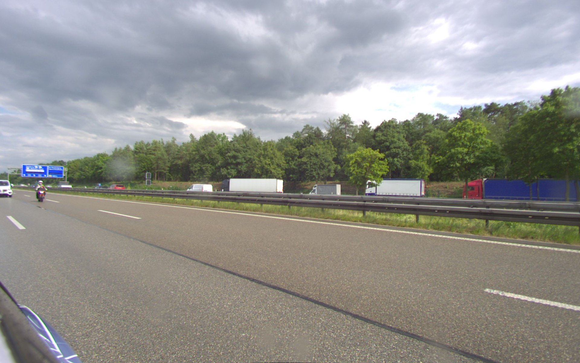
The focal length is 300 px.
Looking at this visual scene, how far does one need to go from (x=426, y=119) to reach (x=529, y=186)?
155ft

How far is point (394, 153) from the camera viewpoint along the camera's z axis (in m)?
63.8

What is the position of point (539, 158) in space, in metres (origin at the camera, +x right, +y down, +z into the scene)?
(27.84, -2.36, 33.05)

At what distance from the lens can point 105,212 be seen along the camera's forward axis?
16.1 meters

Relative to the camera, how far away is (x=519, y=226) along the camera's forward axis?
9.04 m

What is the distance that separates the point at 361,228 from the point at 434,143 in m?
67.0

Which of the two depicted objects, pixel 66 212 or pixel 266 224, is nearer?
pixel 266 224

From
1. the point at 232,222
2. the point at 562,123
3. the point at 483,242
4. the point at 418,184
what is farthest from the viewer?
the point at 418,184

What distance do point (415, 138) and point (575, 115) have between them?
170ft

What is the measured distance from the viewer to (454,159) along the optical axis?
32652 millimetres

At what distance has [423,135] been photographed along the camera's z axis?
76520mm

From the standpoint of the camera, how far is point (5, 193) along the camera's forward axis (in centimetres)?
3561

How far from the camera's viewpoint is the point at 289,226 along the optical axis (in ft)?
33.8

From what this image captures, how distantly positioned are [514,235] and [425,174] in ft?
193

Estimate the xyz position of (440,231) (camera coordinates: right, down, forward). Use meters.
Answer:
(4.60, 1.48, 8.94)

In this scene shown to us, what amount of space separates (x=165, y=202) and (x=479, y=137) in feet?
102

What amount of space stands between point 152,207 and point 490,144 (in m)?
33.0

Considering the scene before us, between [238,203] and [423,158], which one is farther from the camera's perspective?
[423,158]

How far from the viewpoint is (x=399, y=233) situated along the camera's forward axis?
8.83 metres

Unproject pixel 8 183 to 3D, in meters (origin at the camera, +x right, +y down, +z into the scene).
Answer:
(-34.02, 0.40, 37.05)

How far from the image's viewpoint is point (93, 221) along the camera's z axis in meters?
12.1

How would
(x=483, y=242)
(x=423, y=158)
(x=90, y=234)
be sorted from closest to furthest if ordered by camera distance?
(x=483, y=242) < (x=90, y=234) < (x=423, y=158)

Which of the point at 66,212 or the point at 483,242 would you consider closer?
the point at 483,242
